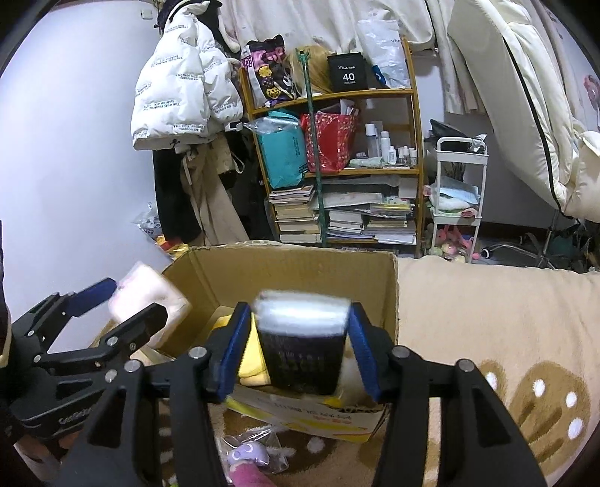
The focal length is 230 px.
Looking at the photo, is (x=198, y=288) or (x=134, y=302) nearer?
(x=134, y=302)

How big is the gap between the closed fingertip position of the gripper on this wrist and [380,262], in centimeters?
11.0

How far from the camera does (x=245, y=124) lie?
0.836m

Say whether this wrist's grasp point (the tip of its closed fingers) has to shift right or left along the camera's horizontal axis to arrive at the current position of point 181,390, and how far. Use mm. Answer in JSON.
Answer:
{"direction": "left", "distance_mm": 37}

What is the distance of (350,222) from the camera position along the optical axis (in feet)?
3.367

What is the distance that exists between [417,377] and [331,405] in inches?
2.25

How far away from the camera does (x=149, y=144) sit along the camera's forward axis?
62.9 cm

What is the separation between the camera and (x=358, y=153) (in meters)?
0.977

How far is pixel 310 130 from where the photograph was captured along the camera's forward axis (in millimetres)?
838

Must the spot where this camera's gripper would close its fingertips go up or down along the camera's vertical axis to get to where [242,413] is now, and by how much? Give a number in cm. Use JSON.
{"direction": "down", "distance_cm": 13.0}

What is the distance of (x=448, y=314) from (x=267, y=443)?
0.265 metres

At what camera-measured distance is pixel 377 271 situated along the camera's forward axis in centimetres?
21.3

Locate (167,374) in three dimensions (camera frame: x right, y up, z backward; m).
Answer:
(-0.049, -0.046, -0.066)

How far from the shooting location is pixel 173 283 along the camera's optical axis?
25.2 cm

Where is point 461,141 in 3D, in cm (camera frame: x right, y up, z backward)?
(52.9, 34.9, -55.9)

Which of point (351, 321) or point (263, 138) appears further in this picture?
point (263, 138)

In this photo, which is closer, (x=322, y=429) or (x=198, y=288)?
(x=322, y=429)

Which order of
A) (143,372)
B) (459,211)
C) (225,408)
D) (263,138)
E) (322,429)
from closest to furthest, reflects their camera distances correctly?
(143,372) < (322,429) < (225,408) < (459,211) < (263,138)

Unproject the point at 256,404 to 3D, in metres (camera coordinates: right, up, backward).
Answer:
(-0.029, -0.107, -0.132)

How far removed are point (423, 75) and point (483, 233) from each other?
91.2 cm

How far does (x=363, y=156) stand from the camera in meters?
0.965

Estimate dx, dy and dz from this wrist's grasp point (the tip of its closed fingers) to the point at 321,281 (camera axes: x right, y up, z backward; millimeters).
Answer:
(22, 2, -112)

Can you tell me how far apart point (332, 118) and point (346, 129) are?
75 mm

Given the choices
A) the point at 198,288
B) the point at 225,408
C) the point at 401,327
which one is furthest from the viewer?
the point at 198,288

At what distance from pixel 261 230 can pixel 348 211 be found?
464mm

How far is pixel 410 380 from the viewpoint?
60mm

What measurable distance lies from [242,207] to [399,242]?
2.554ft
